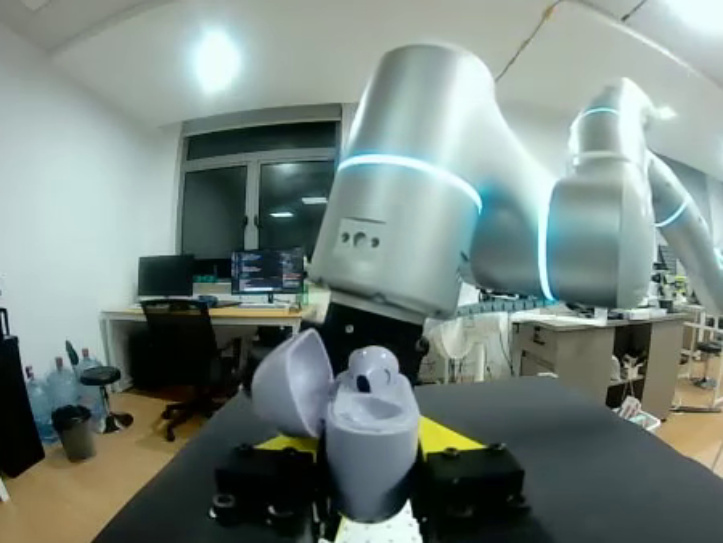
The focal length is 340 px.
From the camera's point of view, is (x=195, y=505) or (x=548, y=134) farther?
(x=548, y=134)

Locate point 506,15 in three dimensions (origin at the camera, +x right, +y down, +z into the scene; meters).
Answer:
(0.830, -1.519, 1.418)

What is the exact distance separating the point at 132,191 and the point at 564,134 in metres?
4.026

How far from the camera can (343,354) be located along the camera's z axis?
187 mm

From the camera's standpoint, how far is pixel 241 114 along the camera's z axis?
9.527ft

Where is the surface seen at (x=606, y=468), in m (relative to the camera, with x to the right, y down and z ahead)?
(0.297, 0.234, 0.276)

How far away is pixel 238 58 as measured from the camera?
1.919 m

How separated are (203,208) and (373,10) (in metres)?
2.361

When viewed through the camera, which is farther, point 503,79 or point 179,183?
point 179,183

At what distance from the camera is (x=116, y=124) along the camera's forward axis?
2126 mm

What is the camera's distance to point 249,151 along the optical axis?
9.828 ft

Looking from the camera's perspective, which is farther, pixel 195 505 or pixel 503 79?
pixel 503 79

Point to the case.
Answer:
(370, 436)

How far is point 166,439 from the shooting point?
1.622 m

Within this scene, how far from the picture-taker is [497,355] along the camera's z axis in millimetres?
2060

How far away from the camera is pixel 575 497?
242 mm

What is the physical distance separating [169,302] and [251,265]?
85.9cm

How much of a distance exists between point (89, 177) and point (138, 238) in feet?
2.725
